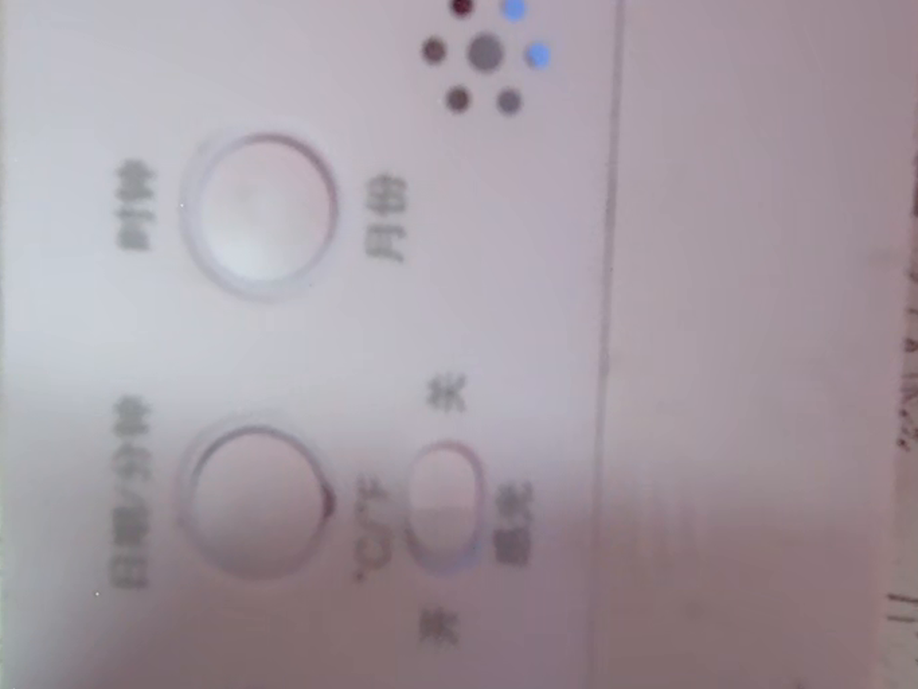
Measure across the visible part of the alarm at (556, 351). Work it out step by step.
Actual size ~ 7.4 cm
Edge pixels: (2, 347), (902, 354)
Size in pixels = sqrt((902 - 2)**2 + (354 - 347)**2) = 900 px
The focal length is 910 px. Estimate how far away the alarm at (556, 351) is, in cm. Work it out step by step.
Distance = focal length * actual size / size in pixels = 910 * 7.4 / 900 = 7.5 cm
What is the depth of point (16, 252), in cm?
7.5
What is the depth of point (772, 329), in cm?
7.3
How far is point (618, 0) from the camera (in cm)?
7.2
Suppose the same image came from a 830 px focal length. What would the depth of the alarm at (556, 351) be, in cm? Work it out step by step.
Distance = focal length * actual size / size in pixels = 830 * 7.4 / 900 = 6.8 cm
